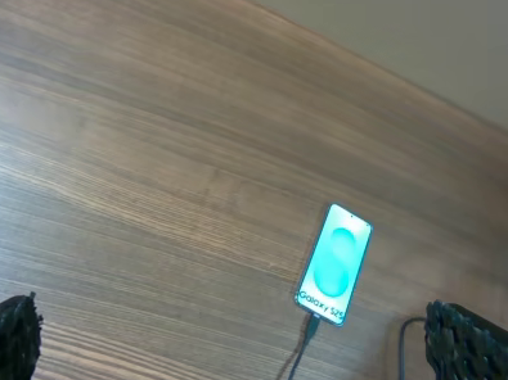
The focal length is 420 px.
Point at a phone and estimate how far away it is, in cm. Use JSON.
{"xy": [336, 261], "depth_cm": 54.1}
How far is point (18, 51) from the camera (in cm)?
49.1
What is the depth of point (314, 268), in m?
0.527
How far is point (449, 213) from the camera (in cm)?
64.1
